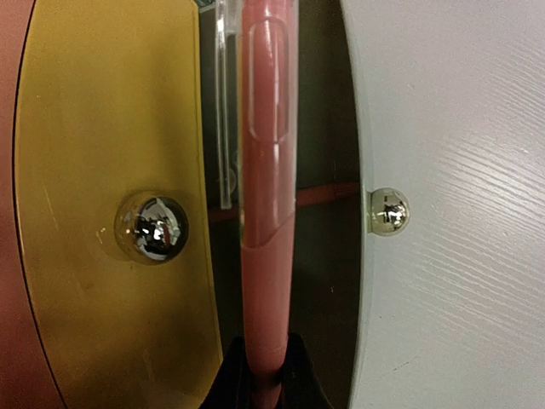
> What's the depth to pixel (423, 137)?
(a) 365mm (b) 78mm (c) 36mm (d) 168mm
(d)
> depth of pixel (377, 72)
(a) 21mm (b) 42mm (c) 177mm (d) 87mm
(c)
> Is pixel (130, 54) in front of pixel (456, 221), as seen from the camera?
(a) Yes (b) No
(a)
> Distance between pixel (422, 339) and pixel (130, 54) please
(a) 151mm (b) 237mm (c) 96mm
(b)
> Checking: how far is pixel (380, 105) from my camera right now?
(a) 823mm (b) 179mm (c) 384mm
(b)
